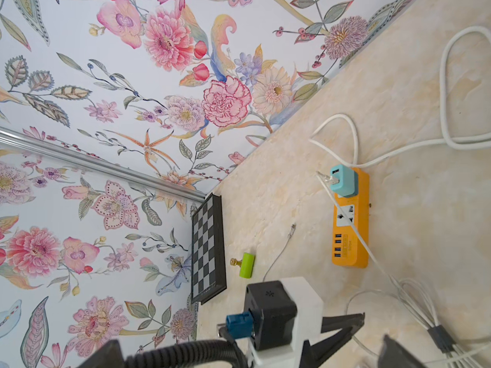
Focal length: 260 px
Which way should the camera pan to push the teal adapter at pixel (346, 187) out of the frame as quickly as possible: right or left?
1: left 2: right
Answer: 1: left
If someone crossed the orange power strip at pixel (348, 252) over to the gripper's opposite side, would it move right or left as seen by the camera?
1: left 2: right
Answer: 1: left
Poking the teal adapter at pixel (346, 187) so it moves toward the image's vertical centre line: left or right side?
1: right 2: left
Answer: 1: right
